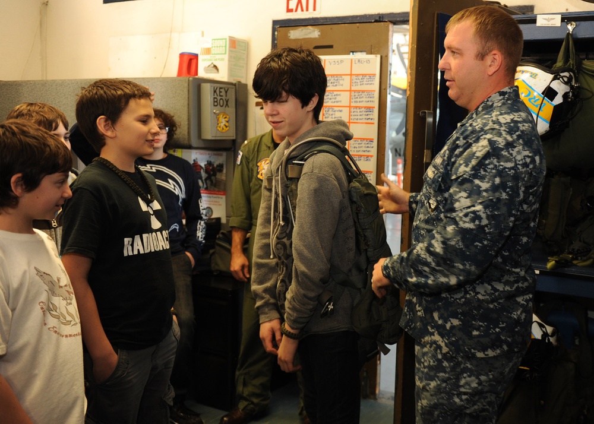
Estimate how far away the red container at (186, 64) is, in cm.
362.5
